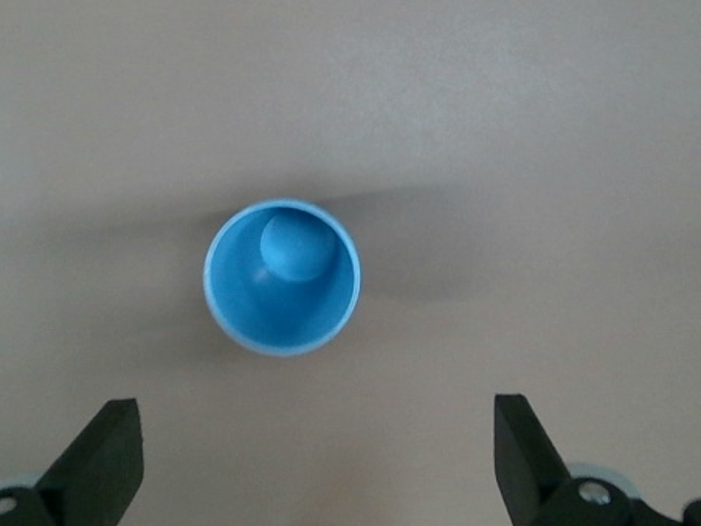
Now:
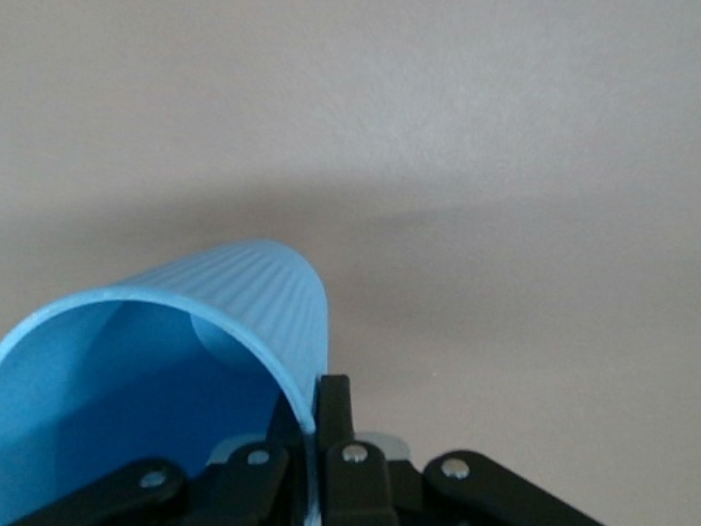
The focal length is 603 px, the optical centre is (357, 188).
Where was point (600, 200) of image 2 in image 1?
[532, 146]
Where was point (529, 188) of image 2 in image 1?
[481, 136]
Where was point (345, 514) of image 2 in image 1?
on the gripper
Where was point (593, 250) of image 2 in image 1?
[526, 182]
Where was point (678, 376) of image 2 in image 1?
[586, 273]
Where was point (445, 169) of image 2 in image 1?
[421, 122]
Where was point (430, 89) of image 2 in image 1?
[411, 64]
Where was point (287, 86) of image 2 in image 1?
[310, 60]
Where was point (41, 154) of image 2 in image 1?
[133, 106]
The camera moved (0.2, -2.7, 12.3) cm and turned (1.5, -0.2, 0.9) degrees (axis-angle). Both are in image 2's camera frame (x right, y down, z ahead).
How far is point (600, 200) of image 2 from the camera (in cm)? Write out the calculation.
Same point in image 1: (532, 146)
Lens distortion: small
With the camera's turn undone = (532, 146) rotated by (-1.5, 0.2, -0.9) degrees = (533, 159)
Parallax in x = 533 - 600 = -67 px
Pixels from centre = 533 - 357 = 176 px
Depth = (focal length * move right - pixels from centre * move ahead) / parallax = (603 * 0.2 - 176 * 12.3) / (-67) = (120.6 - 2164.8) / (-67) = -2044.2 / (-67) = 30.5 cm
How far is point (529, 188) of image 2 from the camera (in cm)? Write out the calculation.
Same point in image 1: (481, 136)
Lens distortion: small
With the camera's turn undone = (481, 136) rotated by (-1.5, 0.2, -0.9) degrees = (482, 150)
Parallax in x = 482 - 529 = -47 px
Pixels from centre = 482 - 357 = 125 px
Depth = (focal length * move right - pixels from centre * move ahead) / parallax = (603 * 0.2 - 125 * 12.3) / (-47) = (120.6 - 1537.5) / (-47) = -1416.9 / (-47) = 30.1 cm
